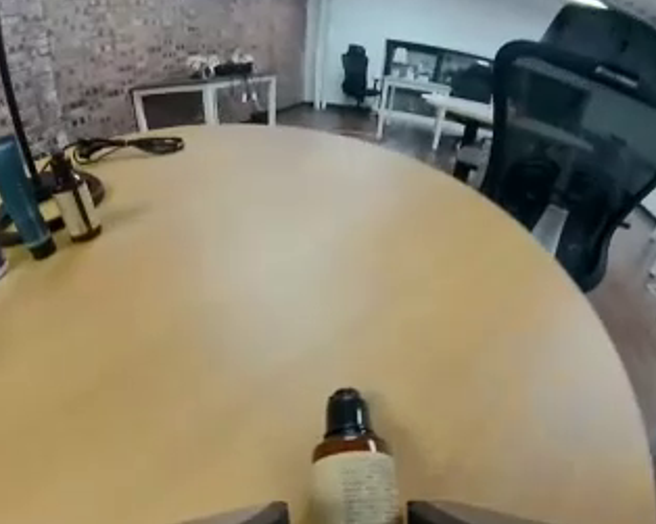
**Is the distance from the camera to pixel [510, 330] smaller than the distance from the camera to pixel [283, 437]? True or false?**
false

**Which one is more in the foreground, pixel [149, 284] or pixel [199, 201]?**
pixel [149, 284]

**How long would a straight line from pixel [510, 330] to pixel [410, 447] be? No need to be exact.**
12 cm

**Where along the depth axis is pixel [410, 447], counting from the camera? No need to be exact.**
12 cm

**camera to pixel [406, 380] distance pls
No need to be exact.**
15 cm

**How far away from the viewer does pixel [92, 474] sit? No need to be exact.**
10 cm

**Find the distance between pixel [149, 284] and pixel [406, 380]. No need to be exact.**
19 cm

